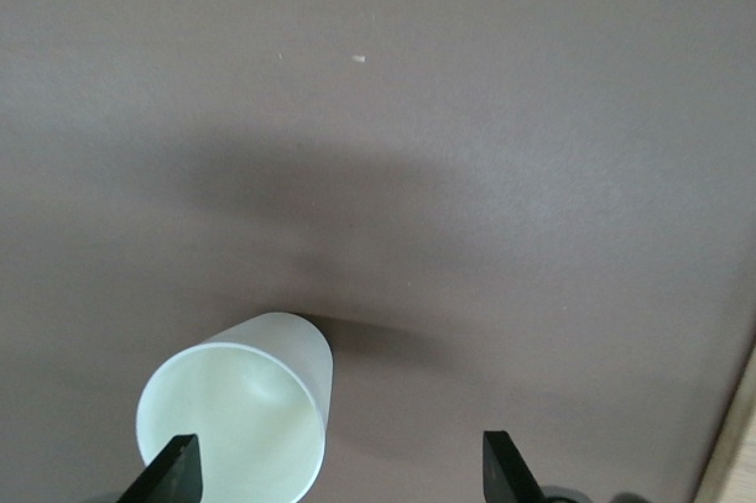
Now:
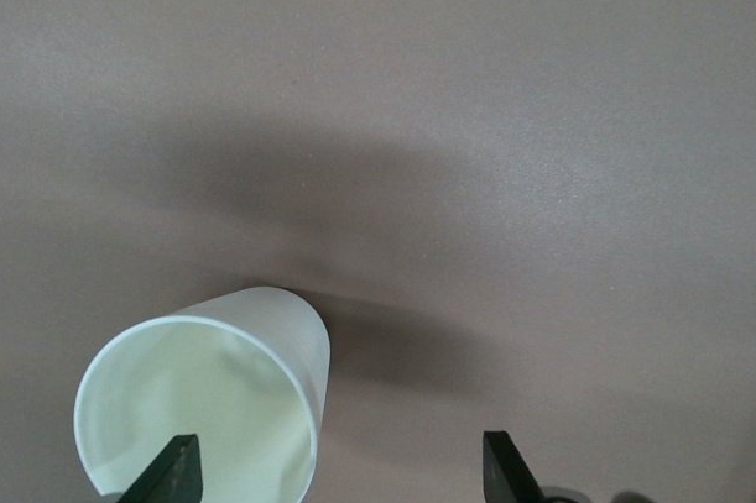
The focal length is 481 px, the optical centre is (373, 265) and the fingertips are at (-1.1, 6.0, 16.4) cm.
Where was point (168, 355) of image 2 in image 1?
[202, 375]
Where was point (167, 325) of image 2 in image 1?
[200, 352]
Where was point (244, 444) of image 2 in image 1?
[263, 443]
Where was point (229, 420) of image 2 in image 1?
[251, 424]
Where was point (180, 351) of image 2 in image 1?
[211, 371]
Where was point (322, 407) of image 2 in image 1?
[327, 410]
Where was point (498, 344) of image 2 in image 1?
[483, 344]
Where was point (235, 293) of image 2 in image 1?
[252, 319]
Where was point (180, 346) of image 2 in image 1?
[211, 367]
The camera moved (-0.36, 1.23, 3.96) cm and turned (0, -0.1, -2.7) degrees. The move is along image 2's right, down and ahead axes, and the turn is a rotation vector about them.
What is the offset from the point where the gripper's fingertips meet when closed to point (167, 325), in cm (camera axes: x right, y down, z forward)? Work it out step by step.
In image 1: (200, 352)
Lens distortion: small
Corrected for the turn = (200, 352) rotated by (0, 0.1, 2.7) degrees = (197, 344)
Shift in x = 197 - 167 = 30 px
Pixels from centre = 197 - 373 = -176 px
Depth = (focal length · move right - pixels from centre · move ahead) / shift = (481 · (-0.36) - (-176) · 3.96) / 30 = (-173.16 - (-696.96)) / 30 = 523.8 / 30 = 17.5 cm
Right of the camera = (x - centre x) · depth / focal length = (167 - 373) · 17.5 / 481 = -7.5 cm
Down from the camera = (y - centre y) · depth / focal length = (325 - 265) · 17.5 / 481 = 2.2 cm
From the fingertips = (right, down, depth) - fingertips = (-7.5, 2.2, 17.5) - (-1.1, 6.0, 16.4) = (-6.4, -3.8, 1.1) cm
Would closing now pinch that exact spot? no
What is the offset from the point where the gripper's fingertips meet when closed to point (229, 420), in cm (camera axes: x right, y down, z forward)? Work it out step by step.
In image 1: (251, 424)
Lens distortion: small
Corrected for the turn = (251, 424) rotated by (0, 0.1, 2.7) degrees = (245, 418)
Shift in x = 245 - 229 = 16 px
Pixels from centre = 245 - 373 = -128 px
Depth = (focal length · move right - pixels from centre · move ahead) / shift = (481 · (-0.36) - (-128) · 3.96) / 16 = (-173.16 - (-506.88)) / 16 = 333.72 / 16 = 20.9 cm
Right of the camera = (x - centre x) · depth / focal length = (229 - 373) · 20.9 / 481 = -6.3 cm
Down from the camera = (y - centre y) · depth / focal length = (420 - 265) · 20.9 / 481 = 6.7 cm
From the fingertips = (right, down, depth) - fingertips = (-6.3, 6.7, 20.9) - (-1.1, 6.0, 16.4) = (-5.2, 0.7, 4.5) cm
Would closing now pinch that exact spot? no
